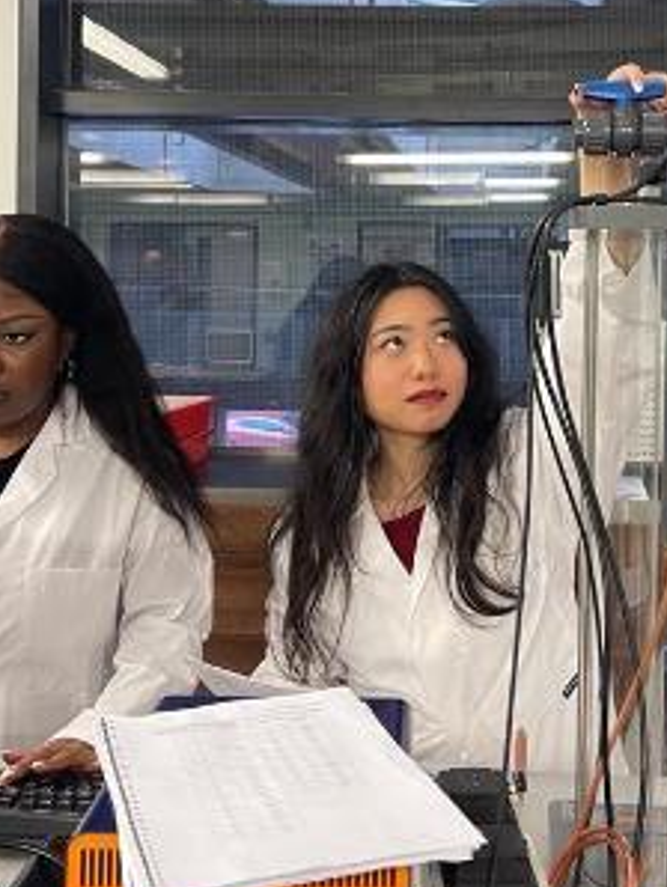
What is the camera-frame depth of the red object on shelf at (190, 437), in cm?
251.0
